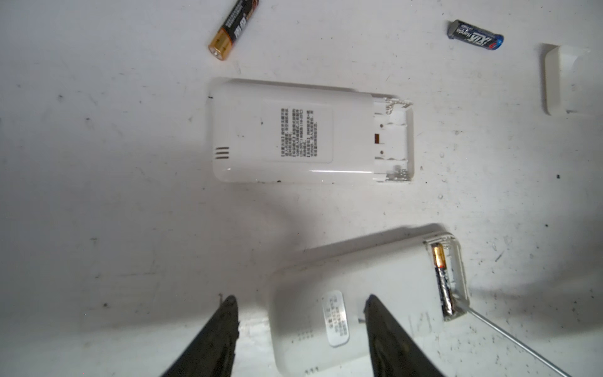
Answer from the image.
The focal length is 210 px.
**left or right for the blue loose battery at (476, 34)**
Right

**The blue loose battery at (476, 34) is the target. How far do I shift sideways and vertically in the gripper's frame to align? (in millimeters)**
Right: 133 millimeters, up: 110 millimeters

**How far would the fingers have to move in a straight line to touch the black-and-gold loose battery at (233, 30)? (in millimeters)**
~143 millimeters

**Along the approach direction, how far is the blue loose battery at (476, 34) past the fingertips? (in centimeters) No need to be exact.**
~12 centimeters

